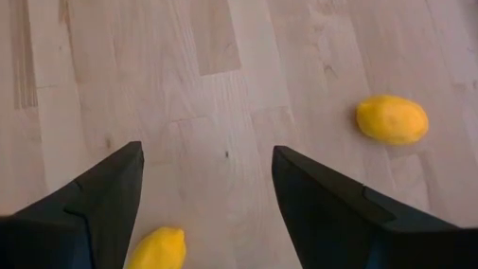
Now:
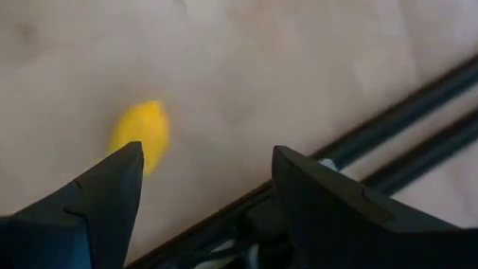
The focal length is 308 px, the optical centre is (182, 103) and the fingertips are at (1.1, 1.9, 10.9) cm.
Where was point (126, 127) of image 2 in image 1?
[146, 255]
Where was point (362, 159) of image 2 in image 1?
out of view
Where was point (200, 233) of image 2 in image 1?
out of view
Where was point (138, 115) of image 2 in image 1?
[160, 243]
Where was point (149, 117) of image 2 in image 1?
[169, 248]
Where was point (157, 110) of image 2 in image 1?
[177, 243]
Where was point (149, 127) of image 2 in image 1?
[165, 258]
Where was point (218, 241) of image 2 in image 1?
out of view
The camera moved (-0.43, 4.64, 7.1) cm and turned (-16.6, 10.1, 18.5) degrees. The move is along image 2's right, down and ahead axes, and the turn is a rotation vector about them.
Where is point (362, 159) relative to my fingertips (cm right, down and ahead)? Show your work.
Same point in image 1: out of view, so can't triangulate
Estimated depth ≈ 29.8 cm
Right of the camera = (x - centre x) × depth / focal length = (362 - 182) × 29.8 / 308 = 17.4 cm
Down from the camera = (y - centre y) × depth / focal length = (159 - 103) × 29.8 / 308 = 5.4 cm
From the fingertips = (right, down, depth) - fingertips = (17.4, 5.4, 29.8) - (1.1, 1.9, 10.9) = (16.3, 3.5, 18.9) cm
Between the fingers? no
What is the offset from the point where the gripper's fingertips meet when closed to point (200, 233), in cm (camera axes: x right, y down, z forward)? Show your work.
Same point in image 1: out of view, so can't triangulate
Estimated depth ≈ 28.1 cm
Right of the camera = (x - centre x) × depth / focal length = (200 - 182) × 28.1 / 308 = 1.6 cm
Down from the camera = (y - centre y) × depth / focal length = (233 - 103) × 28.1 / 308 = 11.9 cm
From the fingertips = (right, down, depth) - fingertips = (1.6, 11.9, 28.1) - (1.1, 1.9, 10.9) = (0.5, 10.0, 17.2) cm
Between the fingers? no
